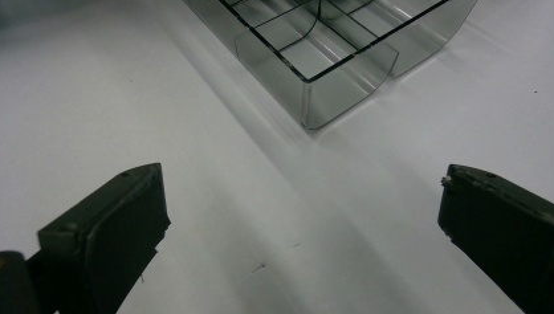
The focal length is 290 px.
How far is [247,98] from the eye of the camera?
16.7cm

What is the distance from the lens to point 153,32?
0.652 feet

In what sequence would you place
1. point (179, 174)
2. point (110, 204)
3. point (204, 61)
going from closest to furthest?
1. point (110, 204)
2. point (179, 174)
3. point (204, 61)

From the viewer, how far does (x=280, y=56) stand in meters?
0.120

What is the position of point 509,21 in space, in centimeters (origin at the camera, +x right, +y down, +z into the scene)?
(15.5, -9.0, 18.9)

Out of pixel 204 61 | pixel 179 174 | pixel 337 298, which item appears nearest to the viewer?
pixel 337 298

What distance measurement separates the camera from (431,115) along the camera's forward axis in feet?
0.514

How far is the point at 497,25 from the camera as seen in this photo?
188 mm

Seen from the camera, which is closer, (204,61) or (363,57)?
(363,57)

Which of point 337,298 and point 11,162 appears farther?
point 11,162

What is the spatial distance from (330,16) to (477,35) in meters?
0.096

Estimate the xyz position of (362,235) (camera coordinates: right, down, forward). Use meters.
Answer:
(0.038, 0.035, 0.128)

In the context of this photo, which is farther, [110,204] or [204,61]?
[204,61]

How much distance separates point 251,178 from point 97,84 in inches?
4.67

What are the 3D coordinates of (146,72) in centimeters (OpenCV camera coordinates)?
(-8.2, -5.4, 18.1)

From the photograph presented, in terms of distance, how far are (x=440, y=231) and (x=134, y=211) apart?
12.4 cm

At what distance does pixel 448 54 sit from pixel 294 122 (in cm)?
10.9

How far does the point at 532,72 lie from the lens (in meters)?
0.169

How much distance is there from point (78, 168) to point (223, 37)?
0.368 feet

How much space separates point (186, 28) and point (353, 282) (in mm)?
188

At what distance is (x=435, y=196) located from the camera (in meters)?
0.135

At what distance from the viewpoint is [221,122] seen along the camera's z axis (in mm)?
160

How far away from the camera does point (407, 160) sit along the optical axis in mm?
144
